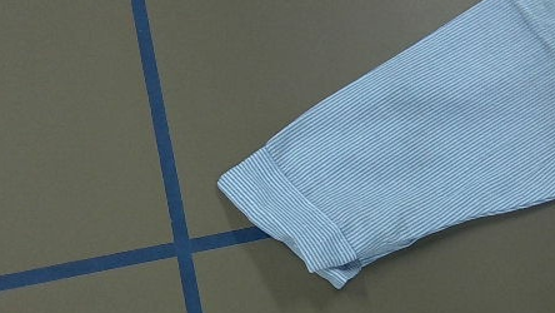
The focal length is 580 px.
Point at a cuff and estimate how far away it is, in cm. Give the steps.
Position in the image: (260, 190)
Edge pixels: (239, 164), (346, 281)
Span in the image = sqrt((346 - 239)^2 + (281 - 164)^2) = 159 px
Physical span ≈ 11.2 cm
Depth = focal length * physical span / span in the image = 580 * 11.2 / 159 = 40.9 cm
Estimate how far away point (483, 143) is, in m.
0.444
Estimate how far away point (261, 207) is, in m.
0.400
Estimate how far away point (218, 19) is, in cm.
43.4
